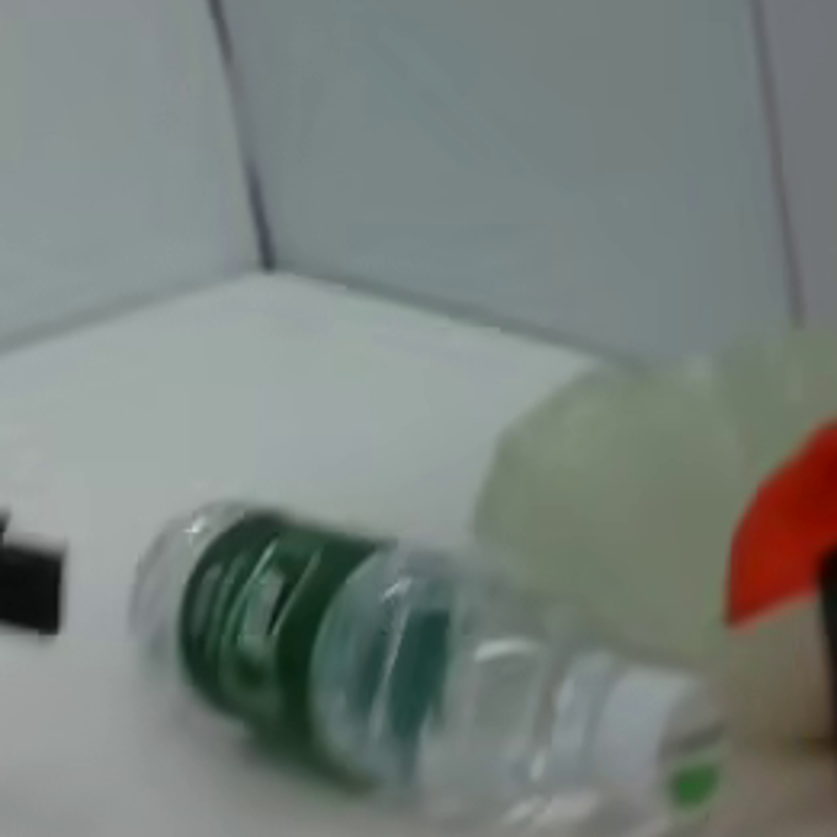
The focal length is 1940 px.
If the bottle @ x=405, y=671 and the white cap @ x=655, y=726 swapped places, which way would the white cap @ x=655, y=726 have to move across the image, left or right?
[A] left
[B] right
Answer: [A]
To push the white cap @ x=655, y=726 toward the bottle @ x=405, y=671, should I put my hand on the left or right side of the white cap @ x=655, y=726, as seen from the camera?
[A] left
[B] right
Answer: [B]
